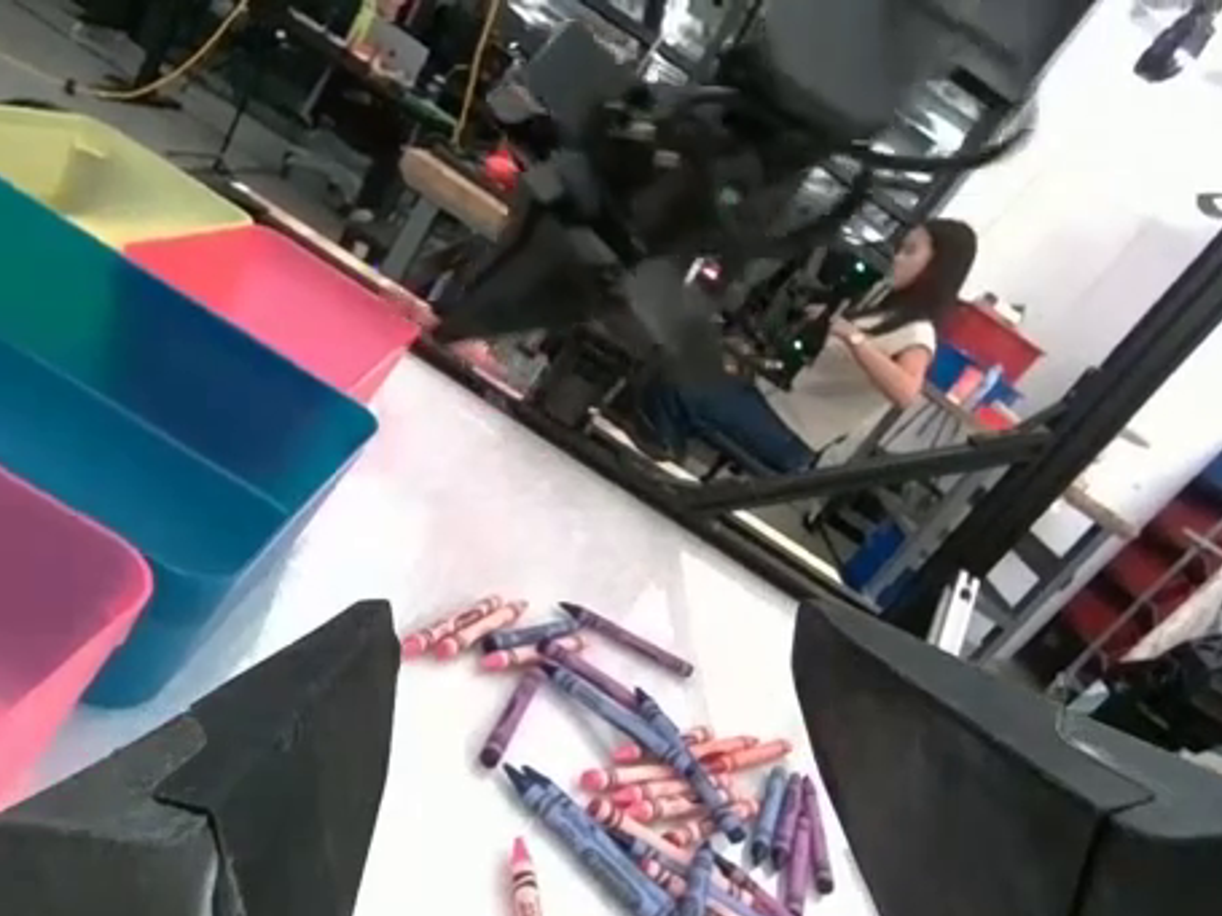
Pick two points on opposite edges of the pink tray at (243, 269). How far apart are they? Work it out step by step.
Real size ≈ 15.3 cm
Opposite edges: (191, 237), (393, 365)
Size in the image = √((393 − 191)² + (365 − 237)²) = 239 px
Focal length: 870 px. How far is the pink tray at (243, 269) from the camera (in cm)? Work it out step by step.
Distance = focal length × real size / size in the image = 870 × 15.3 / 239 = 55.7 cm
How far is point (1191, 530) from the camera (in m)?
4.796
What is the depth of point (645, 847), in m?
0.374
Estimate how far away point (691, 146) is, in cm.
34.8
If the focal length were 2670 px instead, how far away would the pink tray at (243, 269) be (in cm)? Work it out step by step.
Distance = focal length × real size / size in the image = 2670 × 15.3 / 239 = 170.9 cm
